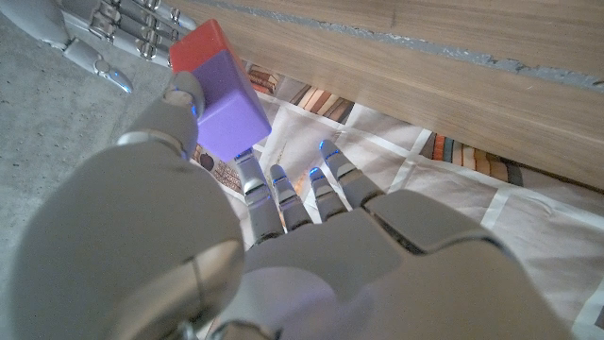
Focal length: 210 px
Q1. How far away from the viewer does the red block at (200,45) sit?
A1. 13.9 cm

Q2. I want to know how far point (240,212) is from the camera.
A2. 68.0 cm

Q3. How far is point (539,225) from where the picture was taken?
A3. 36.7 cm

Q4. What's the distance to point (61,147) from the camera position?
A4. 62.6 cm

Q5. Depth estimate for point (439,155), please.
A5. 46.5 cm

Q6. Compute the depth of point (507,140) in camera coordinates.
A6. 35.2 cm

